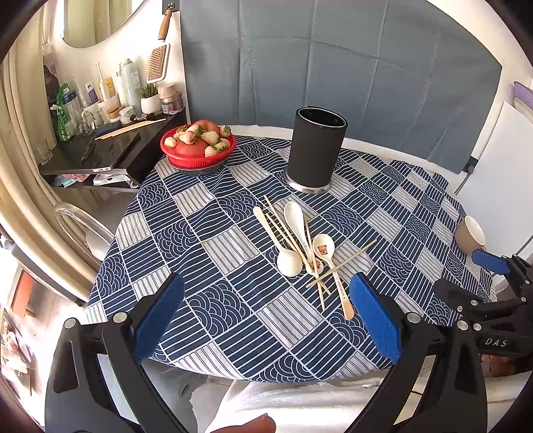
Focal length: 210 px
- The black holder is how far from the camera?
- About 36.3 cm from the camera.
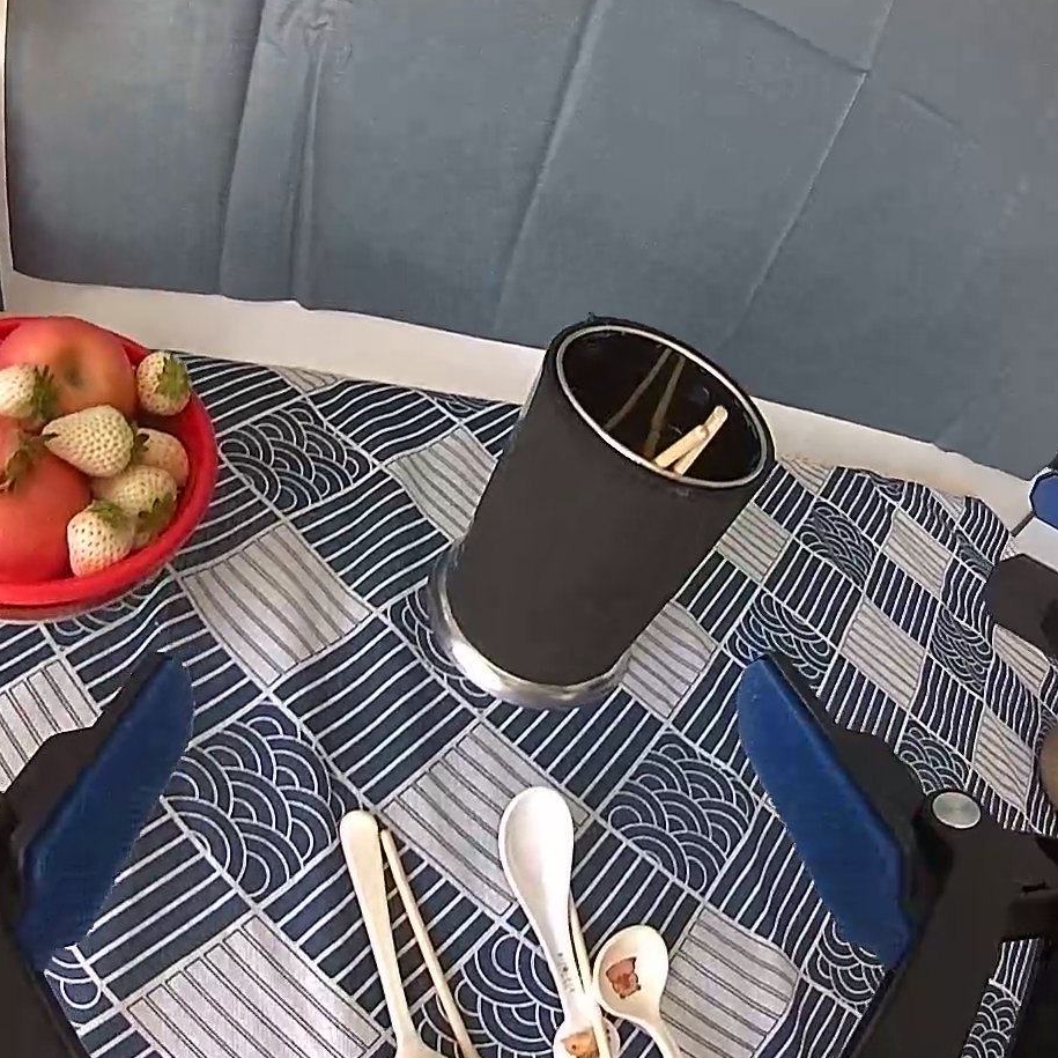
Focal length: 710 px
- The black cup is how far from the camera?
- About 26.7 cm from the camera.
